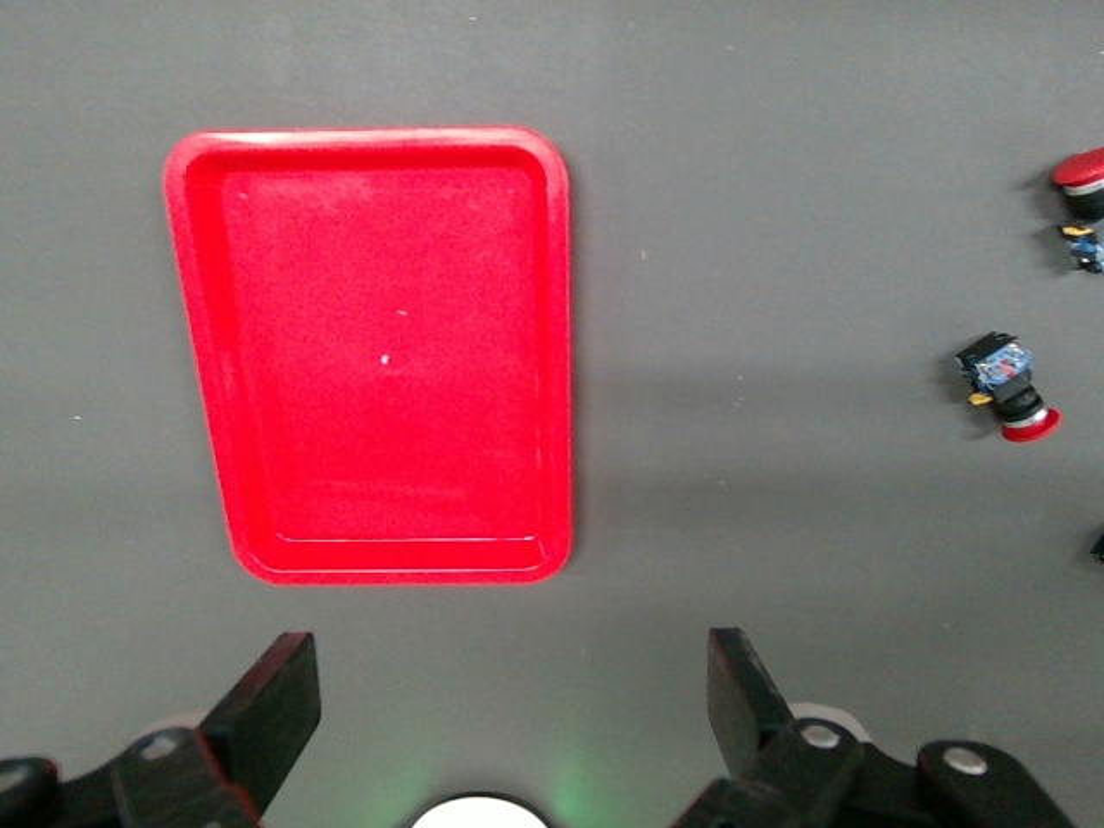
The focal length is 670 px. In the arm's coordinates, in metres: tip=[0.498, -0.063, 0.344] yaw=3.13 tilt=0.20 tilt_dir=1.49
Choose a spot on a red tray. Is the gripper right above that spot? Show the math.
Red tray: pixel (380, 345)
Where the gripper would land: (548, 376)
Error right in the image: about -0.123 m
Error up in the image: about 0.023 m
Image right, in the arm's axes = (cos(yaw), sin(yaw)) = (cos(3.13), sin(3.13)) = (-1.000, 0.012)
Image up, in the arm's axes = (-sin(yaw), cos(yaw)) = (-0.012, -1.000)
Move = error right * image right + error up * image up = -0.123 * (-1.000, 0.012) + 0.023 * (-0.012, -1.000) = (0.123, -0.024) m
Goal = tip + move = (0.498, -0.063) + (0.123, -0.024) = (0.621, -0.087) m
Distance to move = sqrt(0.123^2 + (-0.024)^2) = 0.125 m
Lined up (within 0.02 m)? 0.125 >= 0.02, so no
